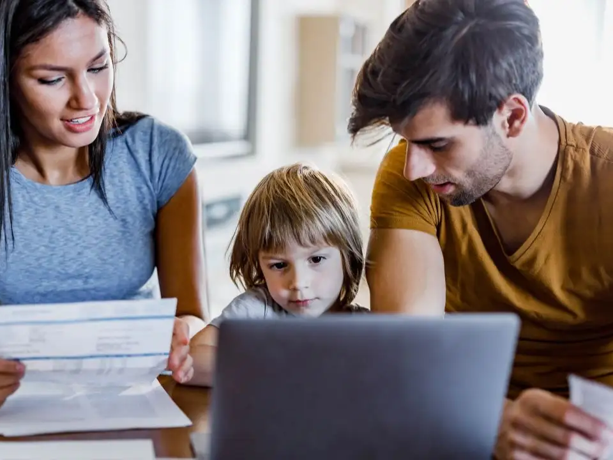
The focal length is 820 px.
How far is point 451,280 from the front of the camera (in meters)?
1.44

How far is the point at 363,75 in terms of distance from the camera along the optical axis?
4.30 feet

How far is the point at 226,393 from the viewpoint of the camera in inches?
29.7

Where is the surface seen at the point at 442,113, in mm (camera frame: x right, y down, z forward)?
(201, -173, 1215)

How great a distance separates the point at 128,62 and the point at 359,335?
2.21 m

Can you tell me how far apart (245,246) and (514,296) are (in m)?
0.48

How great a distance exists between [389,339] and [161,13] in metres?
2.33

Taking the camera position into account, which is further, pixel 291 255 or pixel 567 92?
pixel 567 92

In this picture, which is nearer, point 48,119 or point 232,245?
point 48,119

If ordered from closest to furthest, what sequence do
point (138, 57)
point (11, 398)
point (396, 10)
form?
point (11, 398) < point (138, 57) < point (396, 10)

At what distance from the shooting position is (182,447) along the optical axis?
1.02 metres

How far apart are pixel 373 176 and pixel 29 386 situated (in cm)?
330

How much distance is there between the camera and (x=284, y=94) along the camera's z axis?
3961 millimetres

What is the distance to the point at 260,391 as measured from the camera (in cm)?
75

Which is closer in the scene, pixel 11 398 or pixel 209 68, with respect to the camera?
pixel 11 398

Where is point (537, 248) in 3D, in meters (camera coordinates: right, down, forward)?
(0.37, 0.03, 1.31)

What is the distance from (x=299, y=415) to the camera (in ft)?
2.52

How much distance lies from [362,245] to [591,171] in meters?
0.43

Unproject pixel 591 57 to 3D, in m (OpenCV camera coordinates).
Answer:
(1.28, -0.77, 3.66)

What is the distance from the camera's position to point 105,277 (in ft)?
5.04

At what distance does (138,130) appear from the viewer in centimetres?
158

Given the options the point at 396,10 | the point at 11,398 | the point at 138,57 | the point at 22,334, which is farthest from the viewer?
the point at 396,10

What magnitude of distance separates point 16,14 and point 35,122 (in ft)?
0.59
